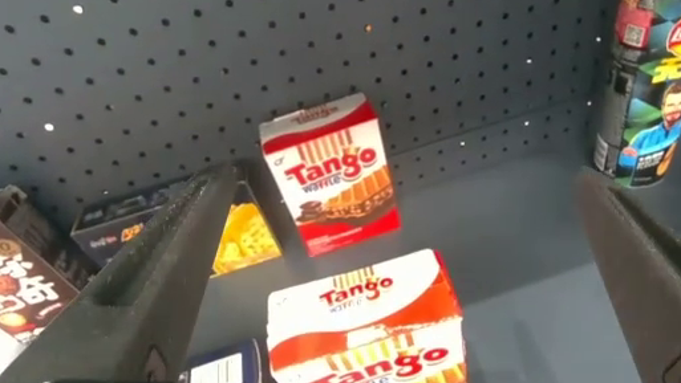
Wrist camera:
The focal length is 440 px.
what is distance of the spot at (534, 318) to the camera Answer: ~0.339 meters
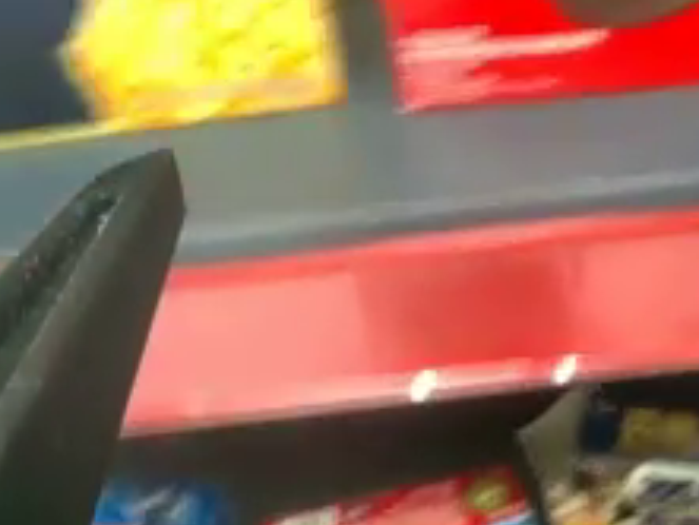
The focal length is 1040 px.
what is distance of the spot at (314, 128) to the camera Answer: ~0.313 meters
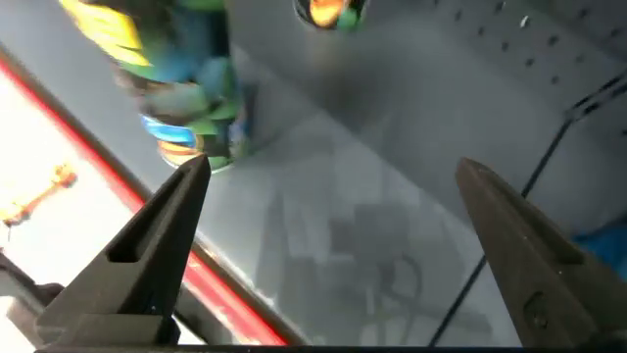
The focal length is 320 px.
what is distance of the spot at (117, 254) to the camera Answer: ~0.077 meters
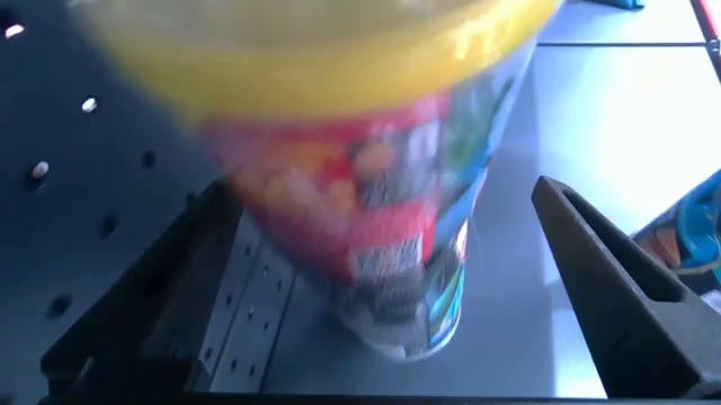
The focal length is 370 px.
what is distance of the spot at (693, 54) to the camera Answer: ~0.301 meters
